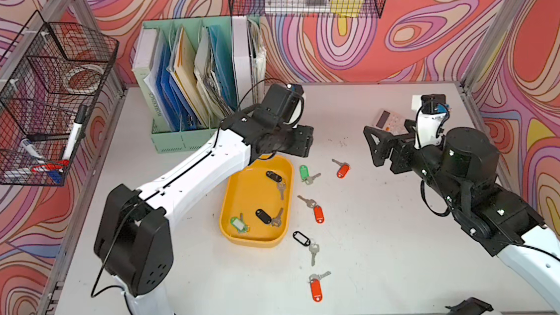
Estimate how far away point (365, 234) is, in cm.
90.4
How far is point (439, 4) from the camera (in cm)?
105.0
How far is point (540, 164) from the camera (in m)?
0.940
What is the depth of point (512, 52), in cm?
104.5
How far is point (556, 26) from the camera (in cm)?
86.4
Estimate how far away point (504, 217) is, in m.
0.498
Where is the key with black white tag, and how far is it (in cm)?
(297, 235), 90.2 cm
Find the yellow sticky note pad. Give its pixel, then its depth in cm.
(342, 3), 93.1 cm
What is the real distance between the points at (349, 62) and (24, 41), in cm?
89.1
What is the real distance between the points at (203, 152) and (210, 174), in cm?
3.9
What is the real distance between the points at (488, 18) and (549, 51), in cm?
23.8
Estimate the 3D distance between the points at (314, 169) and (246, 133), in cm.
46.1
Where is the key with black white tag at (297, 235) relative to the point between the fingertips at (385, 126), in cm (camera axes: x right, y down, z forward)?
-16.3, 27.3, 18.3
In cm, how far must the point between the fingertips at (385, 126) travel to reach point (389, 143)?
10.1
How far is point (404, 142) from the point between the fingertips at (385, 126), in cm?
10.7
